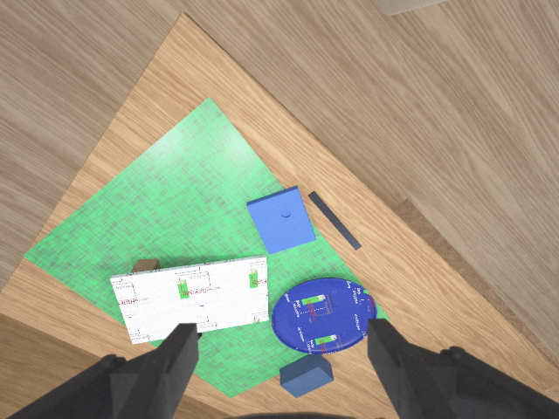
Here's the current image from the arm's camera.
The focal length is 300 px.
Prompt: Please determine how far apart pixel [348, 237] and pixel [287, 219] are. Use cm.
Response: 10.5

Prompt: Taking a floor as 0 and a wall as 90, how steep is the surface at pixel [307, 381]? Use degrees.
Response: 0

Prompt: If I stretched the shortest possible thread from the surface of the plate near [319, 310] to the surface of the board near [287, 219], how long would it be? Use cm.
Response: 7.2

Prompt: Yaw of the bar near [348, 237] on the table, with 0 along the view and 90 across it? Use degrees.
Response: 36

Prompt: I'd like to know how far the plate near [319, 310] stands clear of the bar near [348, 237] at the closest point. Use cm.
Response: 5.3

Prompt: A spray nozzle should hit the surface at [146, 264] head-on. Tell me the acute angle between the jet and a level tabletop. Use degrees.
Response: 0

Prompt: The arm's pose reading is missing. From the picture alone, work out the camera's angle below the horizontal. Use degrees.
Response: 62

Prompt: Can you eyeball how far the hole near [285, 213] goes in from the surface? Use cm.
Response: 0.3

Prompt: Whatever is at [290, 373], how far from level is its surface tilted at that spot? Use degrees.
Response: 90

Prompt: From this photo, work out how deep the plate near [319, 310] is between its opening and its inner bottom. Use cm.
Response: 1.2

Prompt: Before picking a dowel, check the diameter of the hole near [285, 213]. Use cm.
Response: 1.4

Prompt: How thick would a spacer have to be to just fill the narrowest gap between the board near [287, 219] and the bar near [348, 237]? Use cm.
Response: 1.0

